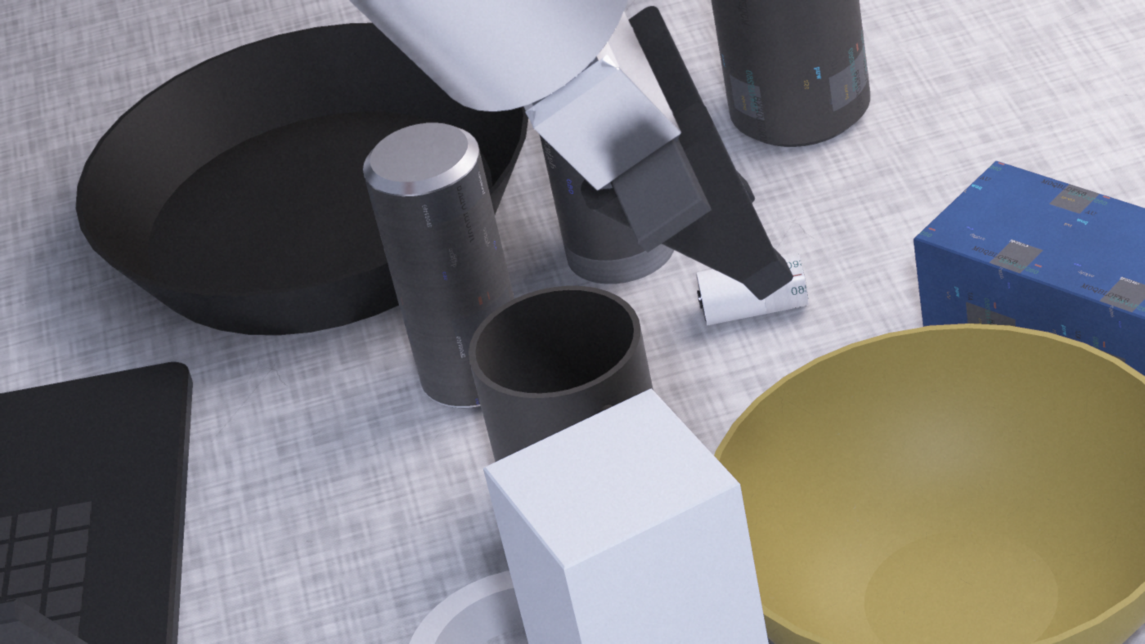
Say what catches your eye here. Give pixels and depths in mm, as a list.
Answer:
- can [438,249]: 1171 mm
- pan [271,179]: 1408 mm

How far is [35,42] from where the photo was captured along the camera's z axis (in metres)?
1.57

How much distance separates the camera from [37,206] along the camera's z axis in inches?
56.46

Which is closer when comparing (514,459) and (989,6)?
(514,459)

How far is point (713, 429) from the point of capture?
1.19 meters

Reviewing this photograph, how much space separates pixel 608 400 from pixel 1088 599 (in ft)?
0.70

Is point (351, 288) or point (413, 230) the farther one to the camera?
point (351, 288)

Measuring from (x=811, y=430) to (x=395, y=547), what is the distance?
19.7 cm

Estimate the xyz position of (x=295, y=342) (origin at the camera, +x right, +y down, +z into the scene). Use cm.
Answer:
(-13.8, 1.0, 129.9)

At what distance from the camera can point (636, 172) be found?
0.66 m

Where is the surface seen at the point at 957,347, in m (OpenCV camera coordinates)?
(0.165, 0.011, 1.115)

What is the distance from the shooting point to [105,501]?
1209 millimetres

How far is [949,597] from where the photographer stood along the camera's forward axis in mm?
1080

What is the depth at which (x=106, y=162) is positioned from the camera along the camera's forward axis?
138.5cm

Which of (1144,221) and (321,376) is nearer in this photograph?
(1144,221)

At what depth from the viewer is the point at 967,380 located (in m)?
1.12

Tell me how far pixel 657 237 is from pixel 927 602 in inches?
18.37

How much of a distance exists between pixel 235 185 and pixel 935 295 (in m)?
0.42
